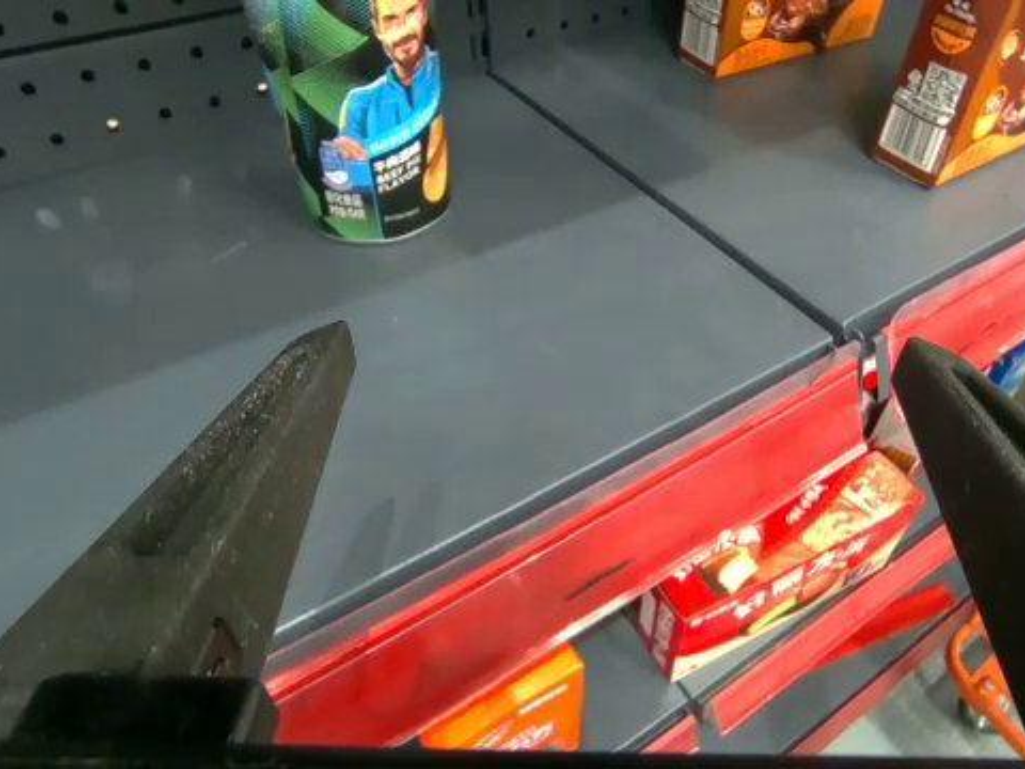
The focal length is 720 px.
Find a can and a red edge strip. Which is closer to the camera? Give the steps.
Can: pixel (357, 77), depth ≈ 25.5 cm
Red edge strip: pixel (812, 644), depth ≈ 63.2 cm
Comparison: 25.5 < 63.2
Closer to the camera: can
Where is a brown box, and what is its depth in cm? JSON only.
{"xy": [1011, 60], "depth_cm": 30.3}
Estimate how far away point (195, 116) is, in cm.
36.3
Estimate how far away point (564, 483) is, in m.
0.22
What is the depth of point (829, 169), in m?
0.35
